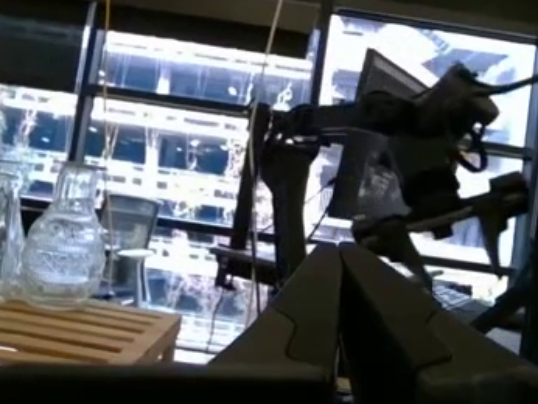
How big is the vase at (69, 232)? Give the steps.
Actual size: about 13.0 cm
Opposite edges: (52, 307), (85, 165)
Apparent size = sqrt((85 - 52)^2 + (307 - 165)^2) = 146 px
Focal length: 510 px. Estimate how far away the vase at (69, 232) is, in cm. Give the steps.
Distance = focal length * actual size / apparent size = 510 * 13.0 / 146 = 45.4 cm
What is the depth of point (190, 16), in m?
3.24
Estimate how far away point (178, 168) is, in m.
3.29
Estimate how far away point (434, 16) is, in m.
3.33
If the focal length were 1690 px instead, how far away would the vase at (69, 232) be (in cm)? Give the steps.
Distance = focal length * actual size / apparent size = 1690 * 13.0 / 146 = 150.5 cm
